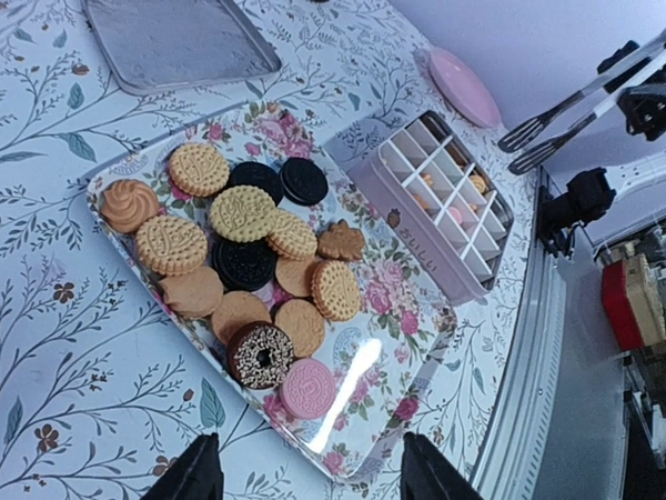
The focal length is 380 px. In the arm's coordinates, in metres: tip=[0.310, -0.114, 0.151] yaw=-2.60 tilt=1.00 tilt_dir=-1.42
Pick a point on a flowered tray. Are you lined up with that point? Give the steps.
Flowered tray: pixel (384, 355)
Going straight down, the gripper lands at: (188, 434)
Gap right in the image ≈ 0.158 m
Gap up in the image ≈ 0.069 m
Image right, in the arm's axes = (cos(yaw), sin(yaw)) = (cos(-2.60), sin(-2.60)) = (-0.857, -0.516)
Image up, in the arm's axes = (-sin(yaw), cos(yaw)) = (0.516, -0.857)
Move = gap right × image right + gap up × image up = 0.158 × (-0.857, -0.516) + 0.069 × (0.516, -0.857) = (-0.100, -0.141) m
Target = tip + move = (0.310, -0.114) + (-0.100, -0.141) = (0.210, -0.255) m
Length of the move = √((-0.100)² + (-0.141)²) = 0.173 m
Lined up (within 0.02 m)? 0.173 ≥ 0.02, so no
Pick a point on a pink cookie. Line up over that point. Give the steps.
Pink cookie: pixel (308, 391)
Going straight down, the gripper lands at: (188, 434)
Gap right in the image ≈ 0.082 m
Gap up in the image ≈ 0.035 m
Image right, in the arm's axes = (cos(yaw), sin(yaw)) = (cos(-2.60), sin(-2.60)) = (-0.857, -0.516)
Image up, in the arm's axes = (-sin(yaw), cos(yaw)) = (0.516, -0.857)
Move = gap right × image right + gap up × image up = 0.082 × (-0.857, -0.516) + 0.035 × (0.516, -0.857) = (-0.052, -0.072) m
Target = tip + move = (0.310, -0.114) + (-0.052, -0.072) = (0.258, -0.186) m
Length of the move = √((-0.052)² + (-0.072)²) = 0.089 m
Lined up already (within 0.02 m)? 0.089 ≥ 0.02, so no
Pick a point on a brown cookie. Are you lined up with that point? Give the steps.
Brown cookie: pixel (342, 243)
Going straight down, the gripper lands at: (188, 434)
Gap right in the image ≈ 0.110 m
Gap up in the image ≈ 0.157 m
Image right, in the arm's axes = (cos(yaw), sin(yaw)) = (cos(-2.60), sin(-2.60)) = (-0.857, -0.516)
Image up, in the arm's axes = (-sin(yaw), cos(yaw)) = (0.516, -0.857)
Move = gap right × image right + gap up × image up = 0.110 × (-0.857, -0.516) + 0.157 × (0.516, -0.857) = (-0.013, -0.191) m
Target = tip + move = (0.310, -0.114) + (-0.013, -0.191) = (0.297, -0.305) m
Length of the move = √((-0.013)² + (-0.191)²) = 0.191 m
Lined up (within 0.02 m)? 0.191 ≥ 0.02, so no
